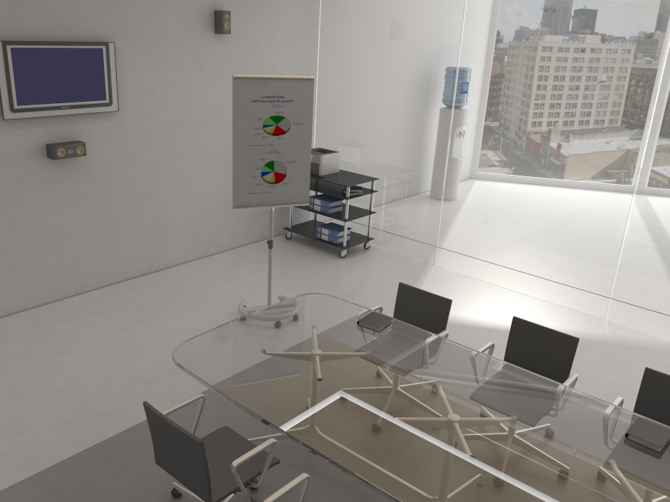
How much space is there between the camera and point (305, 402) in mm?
3132

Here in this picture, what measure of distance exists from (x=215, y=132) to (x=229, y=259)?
54.1 inches

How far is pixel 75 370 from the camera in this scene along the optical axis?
462cm

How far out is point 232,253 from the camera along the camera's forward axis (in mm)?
7097

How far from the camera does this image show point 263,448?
9.53ft

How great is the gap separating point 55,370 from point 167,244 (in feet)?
7.02

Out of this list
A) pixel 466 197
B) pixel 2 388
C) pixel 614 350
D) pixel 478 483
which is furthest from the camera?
pixel 466 197

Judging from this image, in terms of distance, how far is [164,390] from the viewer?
4.45 meters

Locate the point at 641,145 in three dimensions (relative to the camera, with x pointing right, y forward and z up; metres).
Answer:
(2.61, 5.43, 0.90)

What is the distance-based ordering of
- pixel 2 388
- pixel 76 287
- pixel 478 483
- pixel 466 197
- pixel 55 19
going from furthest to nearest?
1. pixel 466 197
2. pixel 76 287
3. pixel 55 19
4. pixel 2 388
5. pixel 478 483

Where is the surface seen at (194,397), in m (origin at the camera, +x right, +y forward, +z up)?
(-0.73, 3.25, -0.76)

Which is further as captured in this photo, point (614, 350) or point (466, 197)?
point (466, 197)

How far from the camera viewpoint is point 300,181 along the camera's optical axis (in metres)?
5.29

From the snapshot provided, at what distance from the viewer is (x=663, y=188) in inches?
213

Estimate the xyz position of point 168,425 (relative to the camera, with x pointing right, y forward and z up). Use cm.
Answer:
(-75, 281, -78)

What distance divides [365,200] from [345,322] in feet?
12.0

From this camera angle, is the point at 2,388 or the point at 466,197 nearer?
the point at 2,388

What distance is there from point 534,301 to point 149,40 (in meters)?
4.43

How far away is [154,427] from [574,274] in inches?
176

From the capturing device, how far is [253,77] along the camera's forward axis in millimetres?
4833

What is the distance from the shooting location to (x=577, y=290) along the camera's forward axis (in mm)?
6083

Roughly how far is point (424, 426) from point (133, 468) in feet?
5.85

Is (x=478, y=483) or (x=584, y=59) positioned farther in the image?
(x=584, y=59)
